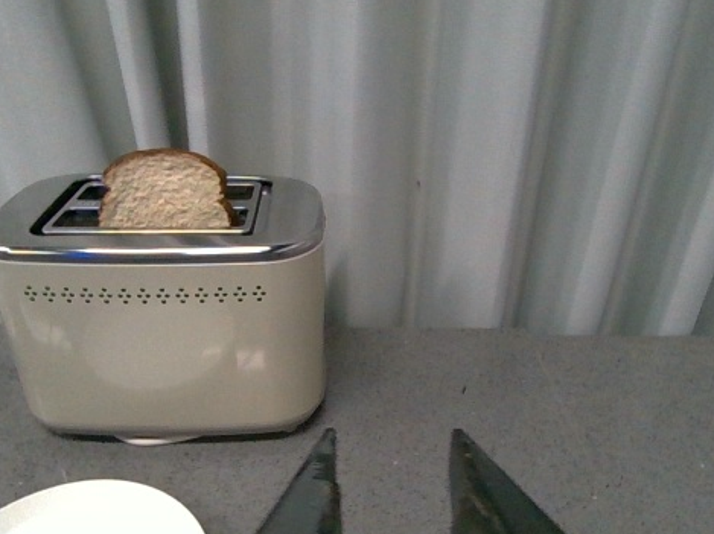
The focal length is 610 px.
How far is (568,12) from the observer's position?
22.19 inches

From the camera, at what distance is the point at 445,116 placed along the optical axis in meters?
0.612

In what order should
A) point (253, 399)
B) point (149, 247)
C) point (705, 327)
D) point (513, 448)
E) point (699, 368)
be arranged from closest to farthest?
1. point (149, 247)
2. point (253, 399)
3. point (513, 448)
4. point (699, 368)
5. point (705, 327)

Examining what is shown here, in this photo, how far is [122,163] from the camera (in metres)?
0.441

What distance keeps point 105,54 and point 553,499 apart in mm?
541

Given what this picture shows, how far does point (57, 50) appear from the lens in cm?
53.2

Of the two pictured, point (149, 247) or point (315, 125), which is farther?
point (315, 125)

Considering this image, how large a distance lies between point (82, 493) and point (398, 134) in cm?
42.7

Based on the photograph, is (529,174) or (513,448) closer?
(513,448)

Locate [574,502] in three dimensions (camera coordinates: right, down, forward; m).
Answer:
(0.163, 0.177, 0.448)

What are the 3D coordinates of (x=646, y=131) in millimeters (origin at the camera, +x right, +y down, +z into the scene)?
(267, -124, 579)

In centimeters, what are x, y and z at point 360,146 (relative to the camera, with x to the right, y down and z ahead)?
(0.2, -11.4, 58.8)

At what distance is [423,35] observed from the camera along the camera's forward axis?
588mm

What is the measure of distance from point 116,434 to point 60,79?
31.9 cm

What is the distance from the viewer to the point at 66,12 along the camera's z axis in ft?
1.769

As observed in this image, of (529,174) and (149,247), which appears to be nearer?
(149,247)

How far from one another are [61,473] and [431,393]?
0.323 metres

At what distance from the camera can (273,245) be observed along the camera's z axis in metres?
0.415

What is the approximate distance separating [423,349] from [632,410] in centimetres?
20.2

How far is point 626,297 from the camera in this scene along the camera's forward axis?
689 mm

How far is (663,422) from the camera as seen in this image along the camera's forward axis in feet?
1.759

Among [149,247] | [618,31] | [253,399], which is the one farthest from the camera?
[618,31]

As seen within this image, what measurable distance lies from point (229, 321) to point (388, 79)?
0.944ft
